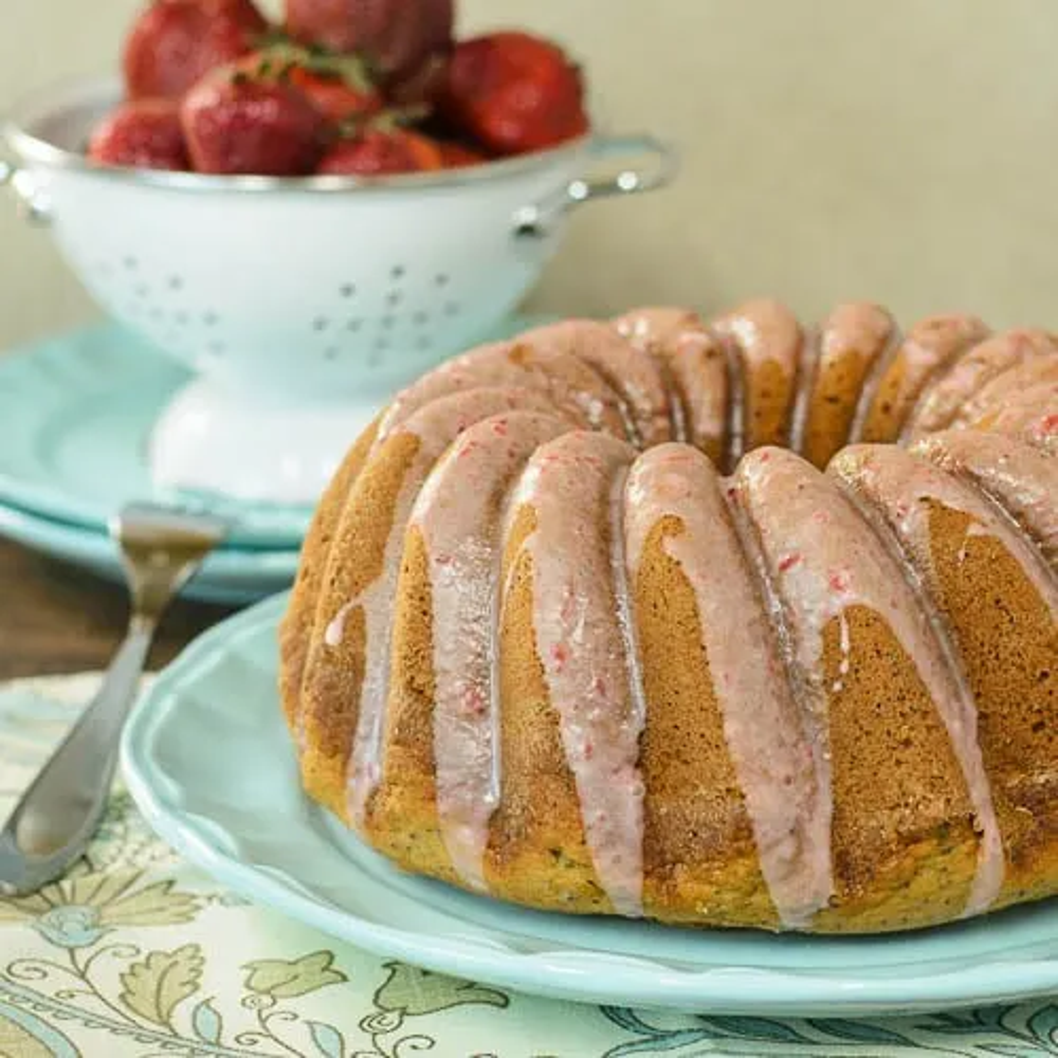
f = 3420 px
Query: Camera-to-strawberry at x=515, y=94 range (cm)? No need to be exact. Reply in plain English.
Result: Approximately 93cm.
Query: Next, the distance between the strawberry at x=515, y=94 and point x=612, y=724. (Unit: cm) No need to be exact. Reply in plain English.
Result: 34cm or so.
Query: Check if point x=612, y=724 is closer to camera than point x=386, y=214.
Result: yes
